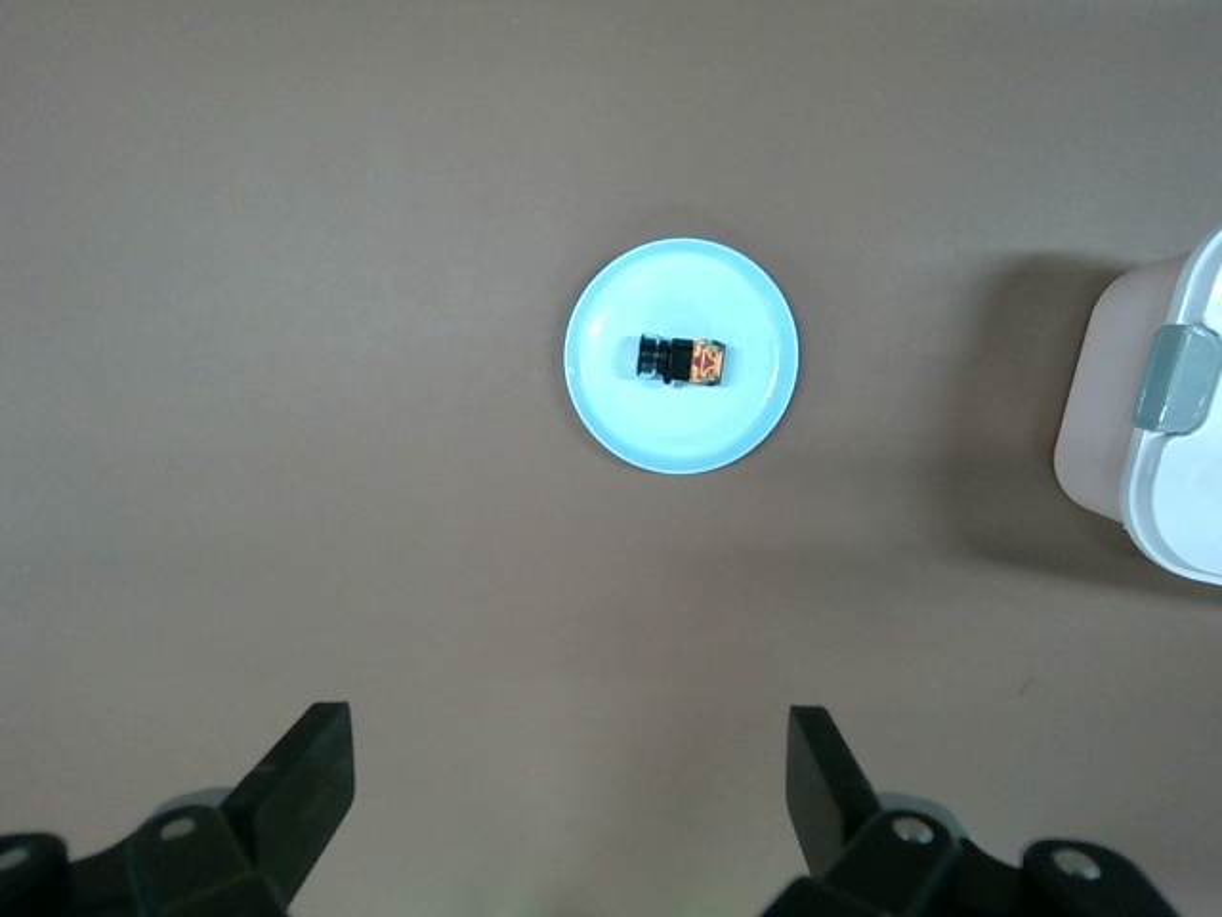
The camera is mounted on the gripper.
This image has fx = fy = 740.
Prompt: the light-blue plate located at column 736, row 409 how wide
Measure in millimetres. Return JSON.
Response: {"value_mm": 187}

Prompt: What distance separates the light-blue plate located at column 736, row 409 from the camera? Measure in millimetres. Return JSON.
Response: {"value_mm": 603}

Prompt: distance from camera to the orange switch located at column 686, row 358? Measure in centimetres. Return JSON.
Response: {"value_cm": 57.2}

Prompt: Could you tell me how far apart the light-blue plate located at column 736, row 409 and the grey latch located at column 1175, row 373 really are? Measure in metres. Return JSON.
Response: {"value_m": 0.289}

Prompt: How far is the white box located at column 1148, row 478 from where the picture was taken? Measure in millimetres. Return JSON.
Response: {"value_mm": 455}

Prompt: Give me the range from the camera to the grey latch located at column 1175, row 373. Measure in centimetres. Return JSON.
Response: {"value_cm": 44.1}

